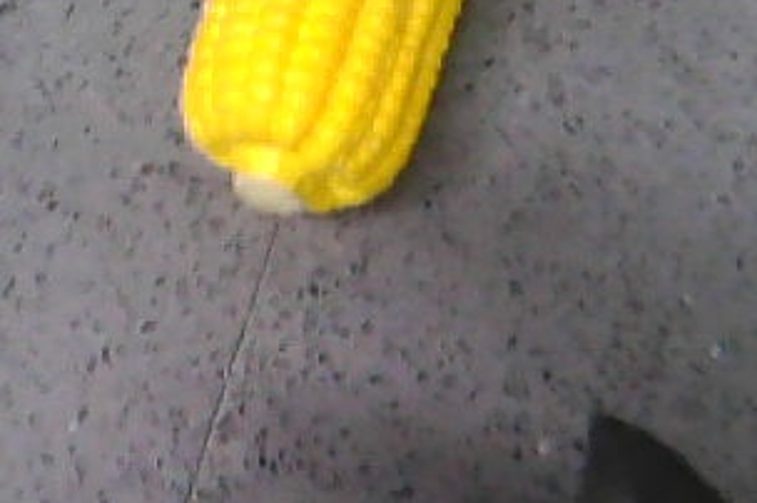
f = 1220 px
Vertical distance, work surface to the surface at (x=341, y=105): 0.045 metres
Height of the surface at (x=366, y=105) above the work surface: 0.044 metres
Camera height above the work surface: 0.261 metres
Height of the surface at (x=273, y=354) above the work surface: 0.000 metres
